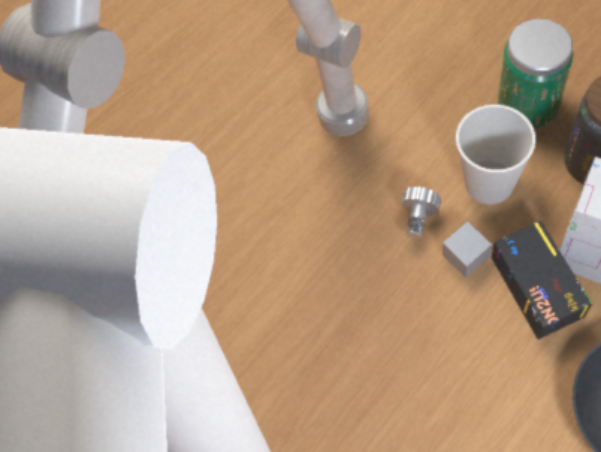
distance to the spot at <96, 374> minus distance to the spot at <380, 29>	-79 cm.
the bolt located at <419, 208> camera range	90 cm.
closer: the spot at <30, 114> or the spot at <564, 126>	The spot at <30, 114>.
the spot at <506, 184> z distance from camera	86 cm.
